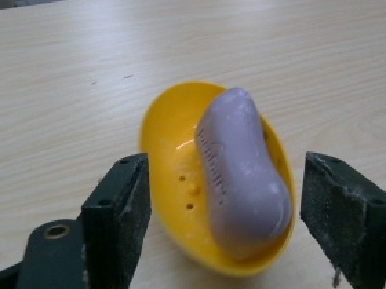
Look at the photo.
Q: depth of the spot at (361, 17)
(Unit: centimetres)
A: Roughly 37.7 centimetres from the viewpoint.
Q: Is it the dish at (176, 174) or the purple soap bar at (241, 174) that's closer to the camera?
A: The purple soap bar is nearer the lens.
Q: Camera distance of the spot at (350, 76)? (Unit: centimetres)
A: Approximately 29.5 centimetres.
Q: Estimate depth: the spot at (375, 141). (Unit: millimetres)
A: About 238 millimetres.
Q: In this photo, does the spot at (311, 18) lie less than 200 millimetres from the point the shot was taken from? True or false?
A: False
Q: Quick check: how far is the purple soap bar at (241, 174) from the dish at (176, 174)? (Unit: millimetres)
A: I get 63 millimetres.
